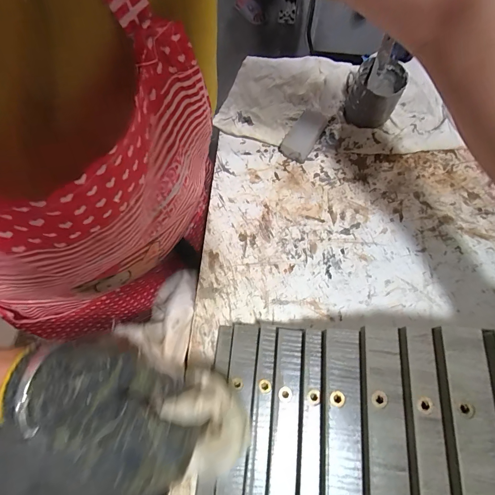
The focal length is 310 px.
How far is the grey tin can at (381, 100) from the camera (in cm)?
42.6
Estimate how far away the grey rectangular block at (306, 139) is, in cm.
41.1
